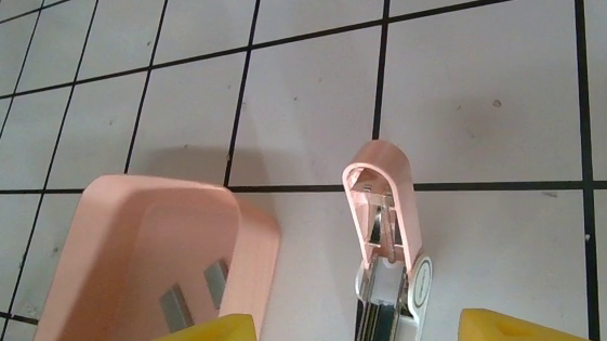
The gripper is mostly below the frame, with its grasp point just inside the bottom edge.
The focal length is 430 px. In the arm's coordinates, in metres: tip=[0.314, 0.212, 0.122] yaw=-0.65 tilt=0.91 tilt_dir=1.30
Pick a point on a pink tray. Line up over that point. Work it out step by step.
Pink tray: at (145, 236)
Where the gripper would land: (465, 334)
Error right in the image: about -0.205 m
Error up in the image: about 0.064 m
Image right, in the arm's axes = (cos(yaw), sin(yaw)) = (cos(-0.65), sin(-0.65)) = (0.796, -0.605)
Image up, in the arm's axes = (-sin(yaw), cos(yaw)) = (0.605, 0.796)
Move = error right * image right + error up * image up = -0.205 * (0.796, -0.605) + 0.064 * (0.605, 0.796) = (-0.124, 0.175) m
New position = tip + move = (0.314, 0.212) + (-0.124, 0.175) = (0.190, 0.387) m
Length of the move = sqrt((-0.124)^2 + 0.175^2) = 0.214 m
Lined up to begin with (within 0.02 m)? 0.214 >= 0.02, so no
